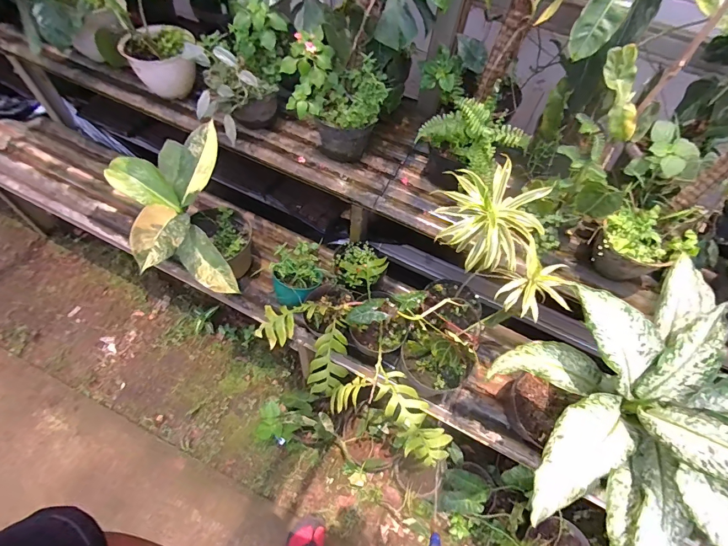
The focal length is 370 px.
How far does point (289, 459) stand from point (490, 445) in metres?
0.720

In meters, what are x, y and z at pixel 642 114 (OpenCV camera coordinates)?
(0.573, -0.325, 0.763)

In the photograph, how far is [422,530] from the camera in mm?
1224

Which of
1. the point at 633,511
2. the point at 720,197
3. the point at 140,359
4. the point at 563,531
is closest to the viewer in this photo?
the point at 633,511

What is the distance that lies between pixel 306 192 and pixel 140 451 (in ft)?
3.654

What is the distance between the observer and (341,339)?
1.058 metres

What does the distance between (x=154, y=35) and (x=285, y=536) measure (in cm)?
167.5

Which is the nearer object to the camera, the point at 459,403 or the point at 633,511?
the point at 633,511

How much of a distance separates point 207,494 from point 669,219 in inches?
61.94

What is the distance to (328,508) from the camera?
128.6 cm

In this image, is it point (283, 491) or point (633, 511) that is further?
point (283, 491)

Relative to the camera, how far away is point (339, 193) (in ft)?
3.596

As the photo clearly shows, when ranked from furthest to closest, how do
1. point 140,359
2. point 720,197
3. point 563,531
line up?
1. point 140,359
2. point 563,531
3. point 720,197

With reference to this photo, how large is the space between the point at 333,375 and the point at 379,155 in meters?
0.687

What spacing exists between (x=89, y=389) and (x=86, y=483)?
12.88 inches

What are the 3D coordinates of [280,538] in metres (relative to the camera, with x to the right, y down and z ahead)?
(-0.276, 0.881, 1.234)

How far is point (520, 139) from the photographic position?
0.921 m

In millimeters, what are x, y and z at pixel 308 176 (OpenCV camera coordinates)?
(-166, -288, 1110)

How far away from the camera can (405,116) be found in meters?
1.290

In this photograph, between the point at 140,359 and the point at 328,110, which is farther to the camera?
the point at 140,359

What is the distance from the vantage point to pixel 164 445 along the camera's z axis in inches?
52.88

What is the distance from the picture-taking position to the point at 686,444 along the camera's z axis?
544mm

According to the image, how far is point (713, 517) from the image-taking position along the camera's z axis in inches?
19.65
